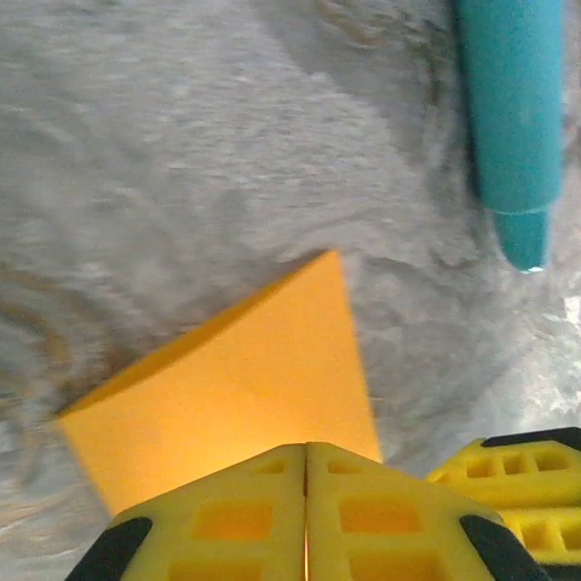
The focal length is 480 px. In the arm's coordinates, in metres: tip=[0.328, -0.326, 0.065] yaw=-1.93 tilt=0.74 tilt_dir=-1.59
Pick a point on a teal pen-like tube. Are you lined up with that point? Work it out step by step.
Teal pen-like tube: at (512, 39)
Where the gripper would land if lowered straight down: (183, 389)
Offset right in the picture ≈ 0.120 m
Offset up in the picture ≈ 0.104 m
Picture right, in the arm's axes = (cos(yaw), sin(yaw)) = (cos(-1.93), sin(-1.93)) = (-0.352, -0.936)
Picture up, in the arm's axes = (-sin(yaw), cos(yaw)) = (0.936, -0.352)
Move = offset right * picture right + offset up * picture up = 0.120 * (-0.352, -0.936) + 0.104 * (0.936, -0.352) = (0.055, -0.149) m
New position = tip + move = (0.328, -0.326) + (0.055, -0.149) = (0.383, -0.475) m
Distance to move = sqrt(0.055^2 + (-0.149)^2) = 0.159 m
Lined up (within 0.02 m)? 0.159 >= 0.02, so no
